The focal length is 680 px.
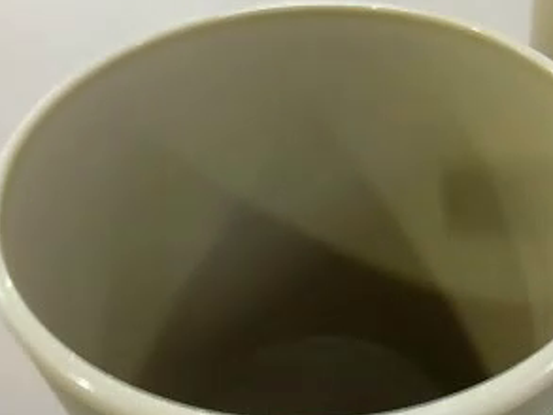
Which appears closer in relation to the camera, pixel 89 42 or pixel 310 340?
pixel 310 340

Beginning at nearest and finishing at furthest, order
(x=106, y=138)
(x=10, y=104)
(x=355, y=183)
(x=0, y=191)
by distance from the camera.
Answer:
(x=0, y=191) < (x=106, y=138) < (x=355, y=183) < (x=10, y=104)

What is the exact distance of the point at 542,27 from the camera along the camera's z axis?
30.1 centimetres

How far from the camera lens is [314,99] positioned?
12.0 centimetres

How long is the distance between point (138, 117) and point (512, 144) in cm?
5.9

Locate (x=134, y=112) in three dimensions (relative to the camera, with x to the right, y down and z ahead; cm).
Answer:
(-2.2, -1.5, 10.7)

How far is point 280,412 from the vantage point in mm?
146

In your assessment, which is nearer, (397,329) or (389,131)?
(389,131)

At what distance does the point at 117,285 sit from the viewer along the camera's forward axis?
0.11 m

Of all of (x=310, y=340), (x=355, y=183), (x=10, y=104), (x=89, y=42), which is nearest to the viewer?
(x=355, y=183)

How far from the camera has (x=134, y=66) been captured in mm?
105

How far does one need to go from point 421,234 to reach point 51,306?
2.73 inches

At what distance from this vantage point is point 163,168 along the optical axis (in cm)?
11.5

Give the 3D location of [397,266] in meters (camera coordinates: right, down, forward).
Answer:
(0.024, 0.012, 0.135)

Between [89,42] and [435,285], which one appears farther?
[89,42]

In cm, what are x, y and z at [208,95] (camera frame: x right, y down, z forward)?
(-1.1, -1.9, 11.4)

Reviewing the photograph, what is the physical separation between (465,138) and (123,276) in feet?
0.20

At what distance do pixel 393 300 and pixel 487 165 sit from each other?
0.04 m

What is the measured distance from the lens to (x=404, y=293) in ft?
0.45

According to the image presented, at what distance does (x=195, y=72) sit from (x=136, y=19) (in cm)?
39.3

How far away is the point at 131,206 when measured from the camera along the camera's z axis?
0.11 meters

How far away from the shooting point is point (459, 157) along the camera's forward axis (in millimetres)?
114

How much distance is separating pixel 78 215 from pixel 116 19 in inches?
16.35
